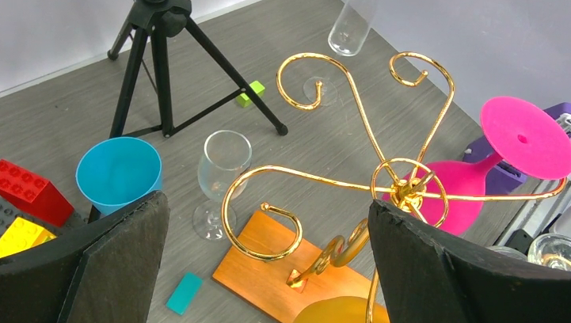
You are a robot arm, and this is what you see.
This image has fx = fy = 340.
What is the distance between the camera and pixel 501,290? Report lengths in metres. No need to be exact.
0.06 metres
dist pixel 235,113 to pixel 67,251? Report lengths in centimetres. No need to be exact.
56 centimetres
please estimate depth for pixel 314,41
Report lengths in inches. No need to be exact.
30 inches
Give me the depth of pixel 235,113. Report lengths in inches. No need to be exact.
25 inches
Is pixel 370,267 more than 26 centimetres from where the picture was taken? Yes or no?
yes
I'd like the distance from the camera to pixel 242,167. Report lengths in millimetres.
340 millimetres
